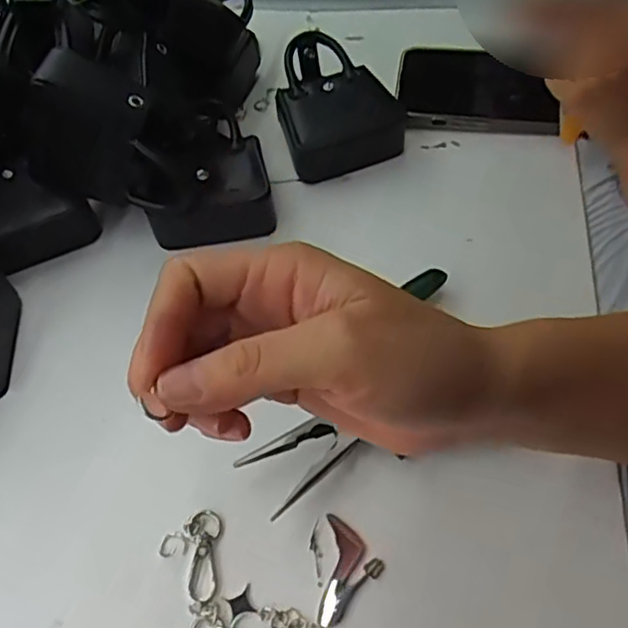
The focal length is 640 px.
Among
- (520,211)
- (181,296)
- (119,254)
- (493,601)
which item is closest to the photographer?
(181,296)

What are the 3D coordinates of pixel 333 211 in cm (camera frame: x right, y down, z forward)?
(1.4, -7.1, 44.0)

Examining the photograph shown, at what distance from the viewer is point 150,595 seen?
29.2 centimetres

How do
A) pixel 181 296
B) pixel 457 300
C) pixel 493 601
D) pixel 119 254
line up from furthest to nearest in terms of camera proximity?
pixel 119 254, pixel 457 300, pixel 493 601, pixel 181 296

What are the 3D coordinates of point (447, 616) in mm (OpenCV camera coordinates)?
(58, 132, 283)

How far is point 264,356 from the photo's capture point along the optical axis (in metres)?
0.193

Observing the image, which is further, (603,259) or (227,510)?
(603,259)

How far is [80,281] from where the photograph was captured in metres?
0.401

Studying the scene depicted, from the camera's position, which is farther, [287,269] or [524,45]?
[524,45]

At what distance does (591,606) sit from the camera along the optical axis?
28.1 centimetres

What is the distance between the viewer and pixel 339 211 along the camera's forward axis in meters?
0.441

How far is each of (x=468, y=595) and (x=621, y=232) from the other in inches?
9.31

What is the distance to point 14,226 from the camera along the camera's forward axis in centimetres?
39.4

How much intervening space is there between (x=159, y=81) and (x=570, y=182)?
287 mm

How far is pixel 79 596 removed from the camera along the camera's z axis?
0.296 m

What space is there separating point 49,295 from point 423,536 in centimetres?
25.9

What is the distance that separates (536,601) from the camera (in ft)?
0.935

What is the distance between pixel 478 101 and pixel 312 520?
320 mm

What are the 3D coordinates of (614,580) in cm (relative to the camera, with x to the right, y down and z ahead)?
(13.1, 11.6, 28.4)

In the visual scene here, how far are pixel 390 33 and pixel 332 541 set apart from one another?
41.1cm

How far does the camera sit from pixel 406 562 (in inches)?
11.59

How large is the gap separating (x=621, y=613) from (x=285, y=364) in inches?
7.81

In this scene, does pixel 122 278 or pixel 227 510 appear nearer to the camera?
pixel 227 510
